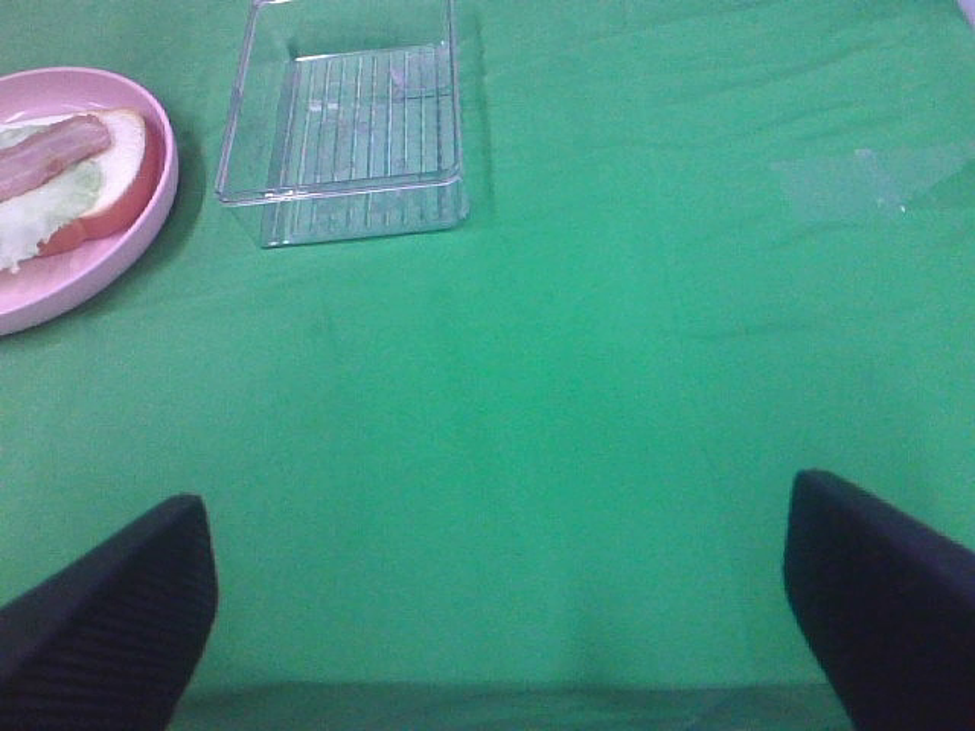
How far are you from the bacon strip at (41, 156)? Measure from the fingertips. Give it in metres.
~0.438 m.
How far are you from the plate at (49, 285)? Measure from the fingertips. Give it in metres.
~0.395 m.
